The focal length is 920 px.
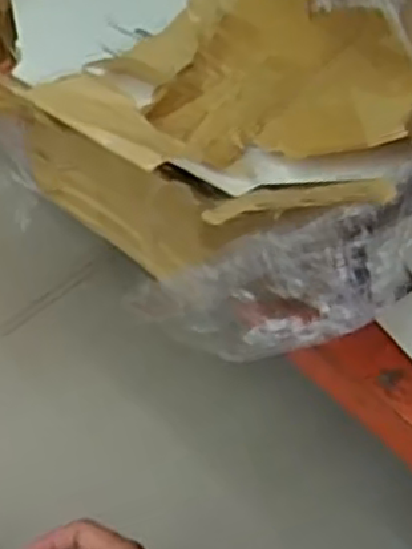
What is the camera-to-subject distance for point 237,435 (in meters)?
0.77

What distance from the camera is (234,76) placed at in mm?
543

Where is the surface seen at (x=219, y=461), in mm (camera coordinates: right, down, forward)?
(12, 157, 774)

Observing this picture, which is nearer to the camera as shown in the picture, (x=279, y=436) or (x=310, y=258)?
(x=310, y=258)

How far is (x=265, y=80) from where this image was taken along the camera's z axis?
53.9cm

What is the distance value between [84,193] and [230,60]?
14.9 centimetres

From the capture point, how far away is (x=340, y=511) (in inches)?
29.38

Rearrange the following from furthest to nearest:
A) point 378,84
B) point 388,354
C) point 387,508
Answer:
point 387,508, point 388,354, point 378,84

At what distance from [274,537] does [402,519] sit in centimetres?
10.6

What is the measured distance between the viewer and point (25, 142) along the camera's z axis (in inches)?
26.22

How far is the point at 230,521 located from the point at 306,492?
69 millimetres

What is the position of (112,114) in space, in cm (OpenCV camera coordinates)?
(-4.9, -8.4, 48.4)

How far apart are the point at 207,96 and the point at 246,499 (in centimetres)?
37.6

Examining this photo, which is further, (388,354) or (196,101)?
(388,354)

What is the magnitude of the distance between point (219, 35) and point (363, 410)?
0.26m

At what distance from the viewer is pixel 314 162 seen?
50.3cm

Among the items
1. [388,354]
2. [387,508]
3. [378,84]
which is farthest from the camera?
[387,508]

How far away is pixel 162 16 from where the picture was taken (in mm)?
586

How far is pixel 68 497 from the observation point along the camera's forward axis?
77.8cm

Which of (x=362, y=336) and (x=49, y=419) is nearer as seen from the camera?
(x=362, y=336)

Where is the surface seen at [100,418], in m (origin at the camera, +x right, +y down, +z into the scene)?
(-0.090, 0.122, 0.785)

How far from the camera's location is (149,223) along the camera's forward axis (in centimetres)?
60.5

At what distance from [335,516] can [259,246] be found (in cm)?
30.2
